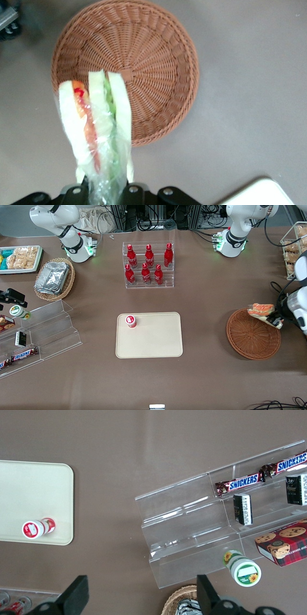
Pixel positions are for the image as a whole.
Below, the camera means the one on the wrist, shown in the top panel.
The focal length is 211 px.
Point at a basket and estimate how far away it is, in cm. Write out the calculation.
Position in the image: (146, 38)
Edge pixels: (68, 23), (191, 105)
Size in pixels = √((191 - 68)² + (105 - 23)²) = 148 px
Actual size ≈ 28.7 cm
Distance = focal length · actual size / size in pixels = 211 · 28.7 / 148 = 40.9 cm
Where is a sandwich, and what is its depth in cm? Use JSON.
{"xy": [97, 129], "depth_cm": 15.0}
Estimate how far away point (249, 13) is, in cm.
42.3
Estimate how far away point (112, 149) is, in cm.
14.3
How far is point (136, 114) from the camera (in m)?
0.467
